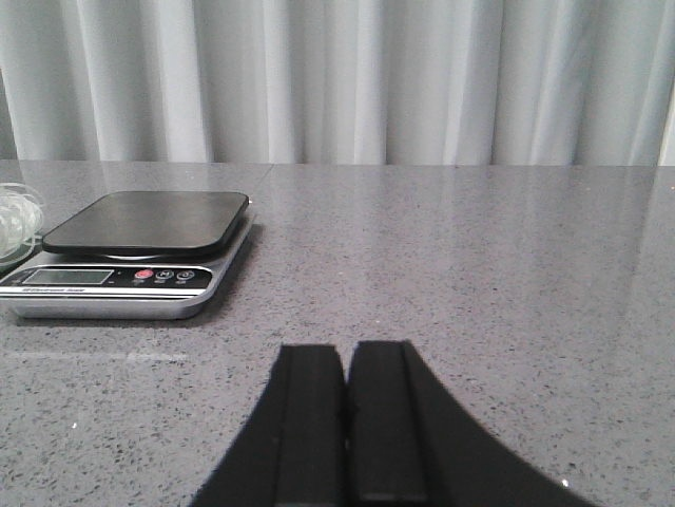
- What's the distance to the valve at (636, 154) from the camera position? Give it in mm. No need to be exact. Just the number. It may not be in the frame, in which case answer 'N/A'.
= N/A
